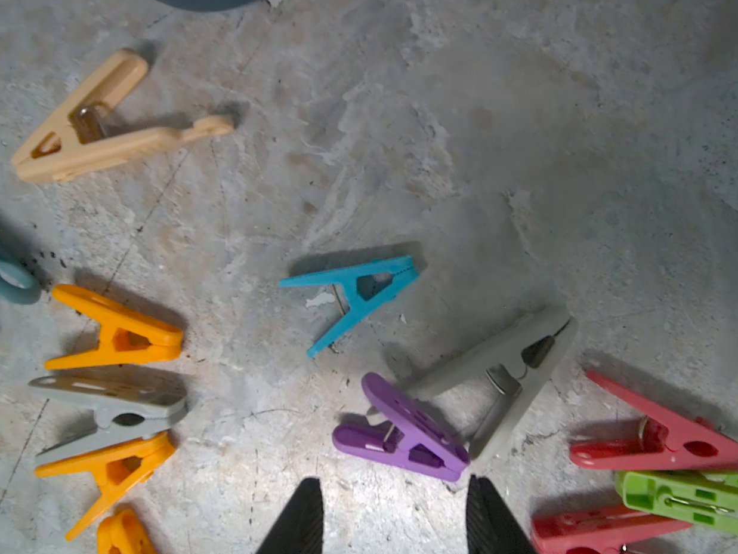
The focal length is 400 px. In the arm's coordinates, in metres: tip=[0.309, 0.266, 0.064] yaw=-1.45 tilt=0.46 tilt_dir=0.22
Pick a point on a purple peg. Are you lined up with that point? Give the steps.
Purple peg: pixel (406, 443)
Going straight down, the gripper lands at: (390, 430)
Offset right in the image ≈ 0.005 m
Offset up in the image ≈ -0.005 m
Image right, in the arm's axes = (cos(yaw), sin(yaw)) = (cos(-1.45), sin(-1.45)) = (0.121, -0.993)
Image up, in the arm's axes = (-sin(yaw), cos(yaw)) = (0.993, 0.121)
Move = offset right × image right + offset up × image up = 0.005 × (0.121, -0.993) + (-0.005) × (0.993, 0.121) = (-0.004, -0.006) m
Goal = tip + move = (0.309, 0.266) + (-0.004, -0.006) = (0.305, 0.260) m
Distance to move = √((-0.004)² + (-0.006)²) = 0.007 m
Lined up (within 0.02 m)? 0.007 < 0.02, so yes
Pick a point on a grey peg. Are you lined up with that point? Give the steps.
Grey peg: pixel (132, 414)
Going straight down, the gripper lands at: (390, 430)
Offset right in the image ≈ -0.096 m
Offset up in the image ≈ 0.002 m
Image right, in the arm's axes = (cos(yaw), sin(yaw)) = (cos(-1.45), sin(-1.45)) = (0.121, -0.993)
Image up, in the arm's axes = (-sin(yaw), cos(yaw)) = (0.993, 0.121)
Move = offset right × image right + offset up × image up = -0.096 × (0.121, -0.993) + 0.002 × (0.993, 0.121) = (-0.010, 0.096) m
Goal = tip + move = (0.309, 0.266) + (-0.010, 0.096) = (0.299, 0.362) m
Distance to move = √((-0.010)² + 0.096²) = 0.097 m
Lined up (within 0.02 m)? 0.097 ≥ 0.02, so no
